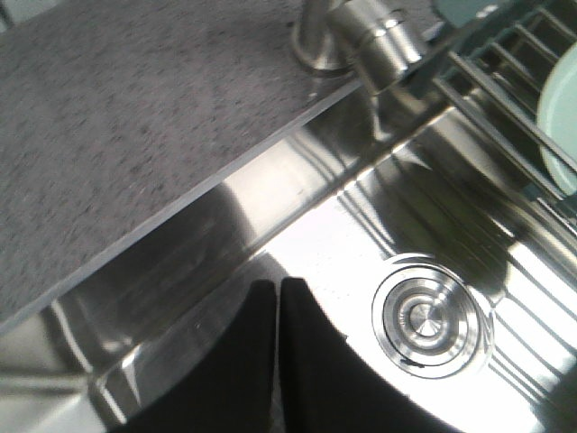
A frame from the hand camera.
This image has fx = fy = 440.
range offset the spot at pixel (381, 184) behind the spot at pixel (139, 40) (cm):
19.1
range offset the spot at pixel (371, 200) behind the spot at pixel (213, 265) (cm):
9.6
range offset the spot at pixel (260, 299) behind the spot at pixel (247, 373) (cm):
2.8
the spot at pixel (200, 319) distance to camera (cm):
43.8
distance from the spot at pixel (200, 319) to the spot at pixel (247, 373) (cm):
38.3
